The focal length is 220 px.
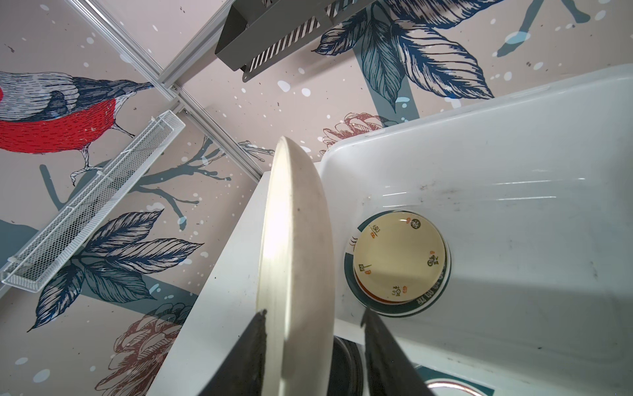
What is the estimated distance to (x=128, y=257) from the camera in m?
0.60

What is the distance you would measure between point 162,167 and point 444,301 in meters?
0.78

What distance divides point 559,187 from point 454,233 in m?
0.15

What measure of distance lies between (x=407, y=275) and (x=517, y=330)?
0.454 feet

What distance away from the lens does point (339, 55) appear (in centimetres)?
47.3

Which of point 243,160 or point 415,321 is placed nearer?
point 415,321

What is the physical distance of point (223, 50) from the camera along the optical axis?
350 millimetres

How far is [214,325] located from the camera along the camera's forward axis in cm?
56.1

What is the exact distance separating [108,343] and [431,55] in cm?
96.5

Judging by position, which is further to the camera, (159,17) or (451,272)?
(159,17)

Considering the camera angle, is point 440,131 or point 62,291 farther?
point 62,291

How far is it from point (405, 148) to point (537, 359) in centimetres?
30.5

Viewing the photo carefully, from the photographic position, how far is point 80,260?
0.53m

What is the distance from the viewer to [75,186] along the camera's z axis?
0.53 metres

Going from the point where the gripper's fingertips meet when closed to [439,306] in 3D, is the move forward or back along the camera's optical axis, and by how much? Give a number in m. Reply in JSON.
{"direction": "forward", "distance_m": 0.235}

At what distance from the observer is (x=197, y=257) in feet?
2.43

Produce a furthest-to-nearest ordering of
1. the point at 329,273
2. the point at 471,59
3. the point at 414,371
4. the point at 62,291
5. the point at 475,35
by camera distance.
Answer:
1. the point at 62,291
2. the point at 471,59
3. the point at 475,35
4. the point at 329,273
5. the point at 414,371

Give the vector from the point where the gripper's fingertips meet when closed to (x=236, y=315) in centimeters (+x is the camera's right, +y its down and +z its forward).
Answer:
(-19.1, 22.6, 44.7)

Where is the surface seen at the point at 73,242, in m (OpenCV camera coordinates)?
(-0.529, 0.097, 0.483)

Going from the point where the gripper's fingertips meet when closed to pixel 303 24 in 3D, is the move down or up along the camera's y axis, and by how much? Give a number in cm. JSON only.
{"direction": "up", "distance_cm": 28.2}

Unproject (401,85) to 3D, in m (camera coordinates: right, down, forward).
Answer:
(0.182, -0.218, 0.473)

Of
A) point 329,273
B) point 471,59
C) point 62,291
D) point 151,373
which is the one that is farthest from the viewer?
point 151,373

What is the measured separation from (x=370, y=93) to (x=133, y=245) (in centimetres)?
72.8

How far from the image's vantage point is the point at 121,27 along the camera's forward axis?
585 mm

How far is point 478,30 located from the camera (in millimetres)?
363

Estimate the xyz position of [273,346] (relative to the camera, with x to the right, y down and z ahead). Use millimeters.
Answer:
(-16, 54, 84)

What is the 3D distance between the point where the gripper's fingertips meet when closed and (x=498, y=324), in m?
0.32
